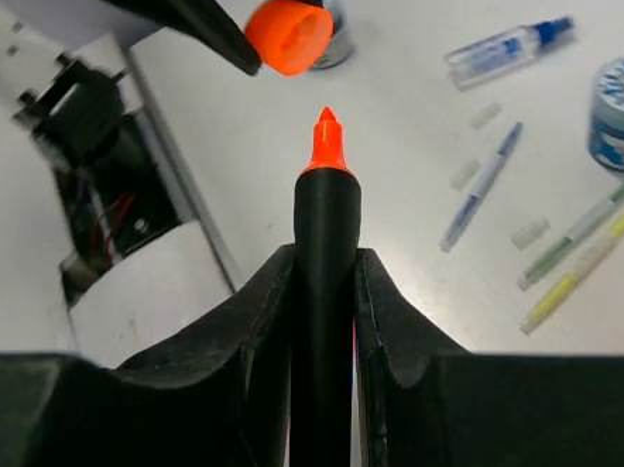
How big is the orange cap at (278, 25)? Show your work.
Physical span ≈ 2.8 cm
Endpoints: (255, 10), (321, 54)
Span in the image = √((321 − 255)² + (54 − 10)²) = 79 px
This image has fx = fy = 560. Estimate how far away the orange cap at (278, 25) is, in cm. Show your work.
Depth = focal length × physical span / span in the image = 560 × 2.8 / 79 = 19.8 cm
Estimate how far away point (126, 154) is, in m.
0.558
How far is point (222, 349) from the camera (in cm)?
8.0
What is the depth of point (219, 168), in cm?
58.1
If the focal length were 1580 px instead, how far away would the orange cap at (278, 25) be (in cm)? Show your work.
Depth = focal length × physical span / span in the image = 1580 × 2.8 / 79 = 56.0 cm
